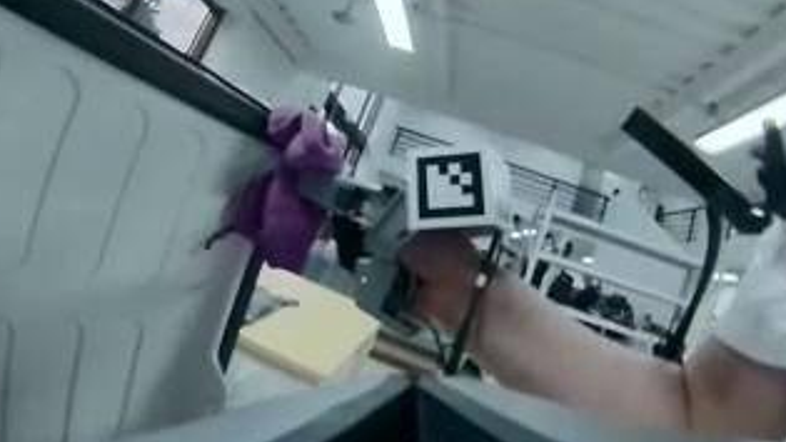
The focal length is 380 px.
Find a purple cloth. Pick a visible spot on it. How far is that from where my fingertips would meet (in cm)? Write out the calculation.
Where the fingertips would meet: pixel (427, 372), depth ≈ 11.0 cm
Purple cloth: pixel (268, 216), depth ≈ 34.8 cm
Forward = object depth − fingertip depth = 34.8 − 11.0 = 23.8 cm
Right of the fingertips ≈ -13.4 cm
Down from the fingertips ≈ -3.6 cm
Total distance = √(forward² + right² + down²) = √(23.8² + (-13.4)² + (-3.6)²) = 27.5 cm
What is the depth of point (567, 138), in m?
3.846
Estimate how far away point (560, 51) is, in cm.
258.1
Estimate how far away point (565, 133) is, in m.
3.848
